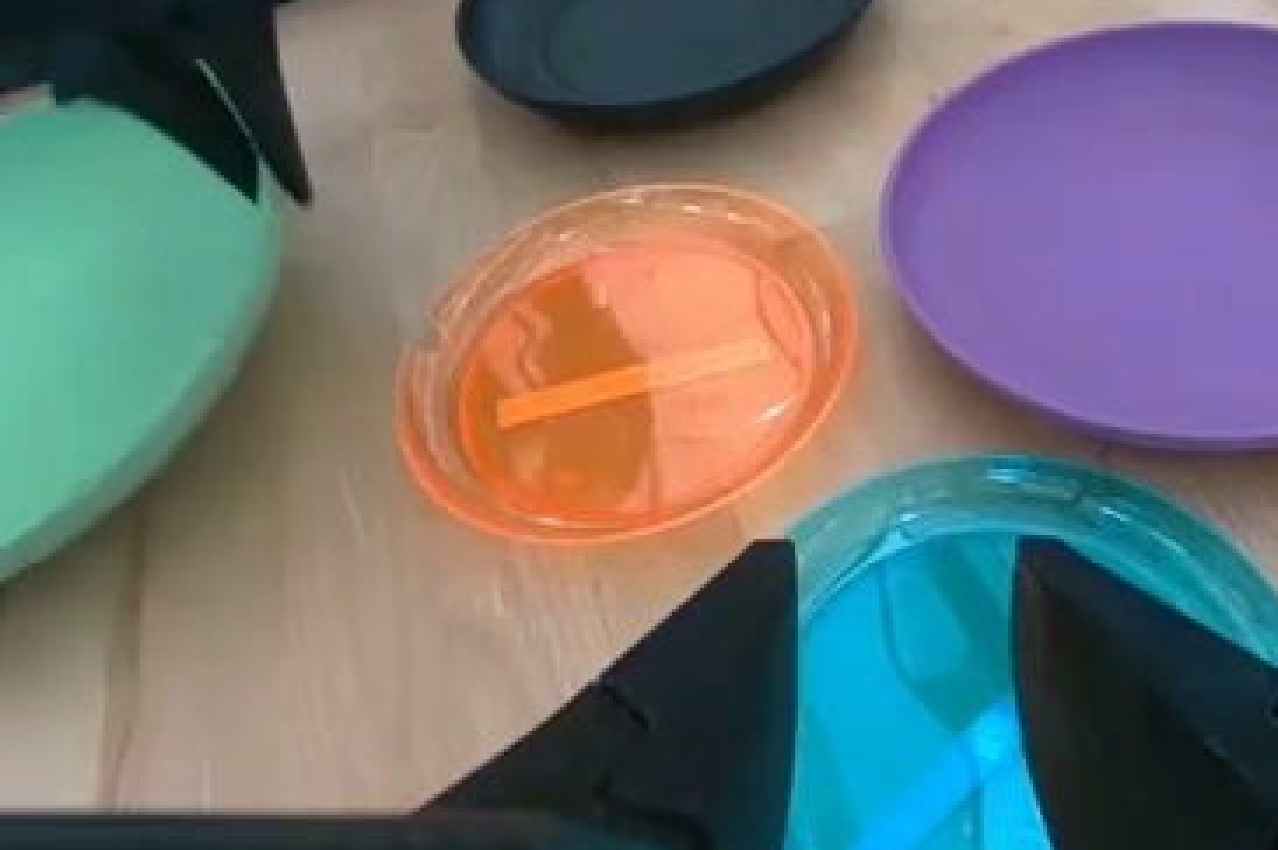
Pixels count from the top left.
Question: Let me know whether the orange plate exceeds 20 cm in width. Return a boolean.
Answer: False

